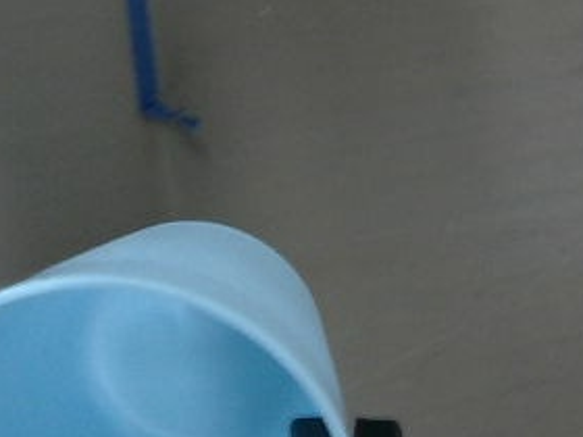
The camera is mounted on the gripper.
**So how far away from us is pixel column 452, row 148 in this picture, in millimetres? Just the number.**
500

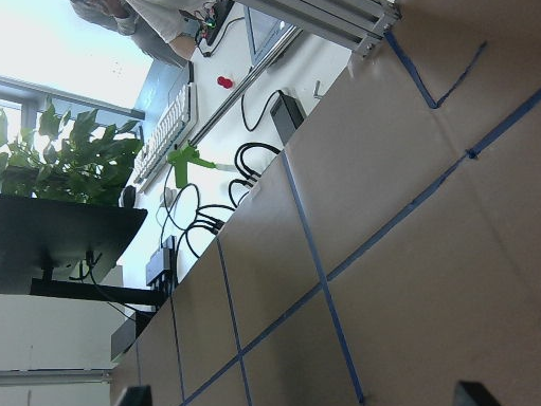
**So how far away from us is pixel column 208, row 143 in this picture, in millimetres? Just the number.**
1199

